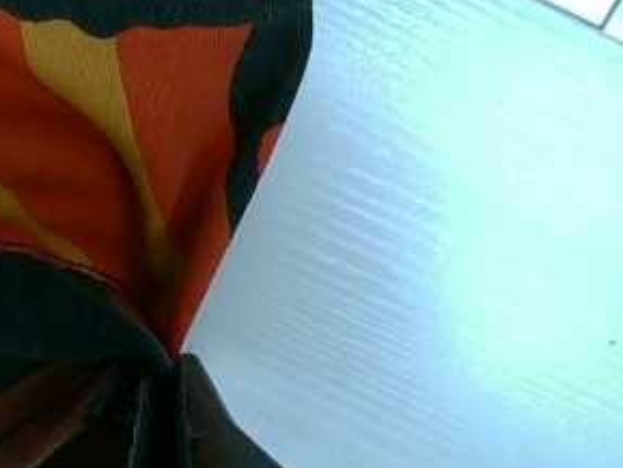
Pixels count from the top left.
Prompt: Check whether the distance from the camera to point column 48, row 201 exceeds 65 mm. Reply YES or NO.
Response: YES

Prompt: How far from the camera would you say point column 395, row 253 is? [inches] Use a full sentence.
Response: From the lens, point column 395, row 253 is about 9.4 in away.

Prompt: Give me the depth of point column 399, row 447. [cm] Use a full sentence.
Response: Measured from the camera, point column 399, row 447 is 25.1 cm away.

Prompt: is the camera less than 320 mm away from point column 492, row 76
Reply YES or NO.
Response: YES

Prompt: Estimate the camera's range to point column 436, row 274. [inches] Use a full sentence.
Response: Along the camera's viewing axis, point column 436, row 274 is 9.4 in out.

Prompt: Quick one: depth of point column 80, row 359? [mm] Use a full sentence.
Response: From where the picture was taken, point column 80, row 359 is about 131 mm away.

